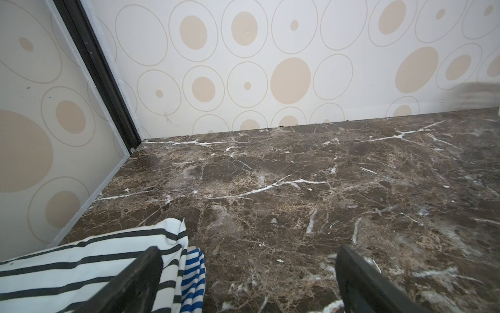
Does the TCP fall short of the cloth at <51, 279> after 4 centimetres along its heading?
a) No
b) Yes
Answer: a
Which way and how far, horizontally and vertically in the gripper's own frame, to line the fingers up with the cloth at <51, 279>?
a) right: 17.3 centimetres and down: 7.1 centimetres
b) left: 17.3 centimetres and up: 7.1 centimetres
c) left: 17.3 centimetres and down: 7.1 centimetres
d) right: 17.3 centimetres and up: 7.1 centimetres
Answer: c
